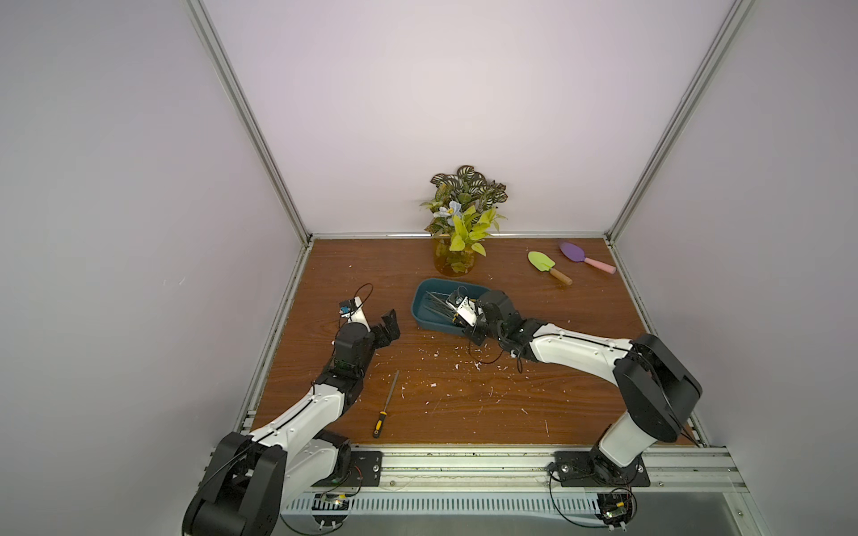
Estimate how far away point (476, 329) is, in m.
0.777
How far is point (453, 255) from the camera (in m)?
1.112
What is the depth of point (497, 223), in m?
1.021
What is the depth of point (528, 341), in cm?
63.3
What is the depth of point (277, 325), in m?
1.067
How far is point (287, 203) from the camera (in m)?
1.116
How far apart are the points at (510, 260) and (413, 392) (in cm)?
56.6
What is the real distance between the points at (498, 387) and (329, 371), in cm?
44.8
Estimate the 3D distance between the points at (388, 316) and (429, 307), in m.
0.256
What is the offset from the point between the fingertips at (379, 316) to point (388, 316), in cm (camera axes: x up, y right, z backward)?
1.4, 4.0, 8.8
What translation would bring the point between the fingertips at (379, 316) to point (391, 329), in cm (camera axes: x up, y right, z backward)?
-1.8, 4.7, 8.7
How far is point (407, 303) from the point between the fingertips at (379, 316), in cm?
11.7
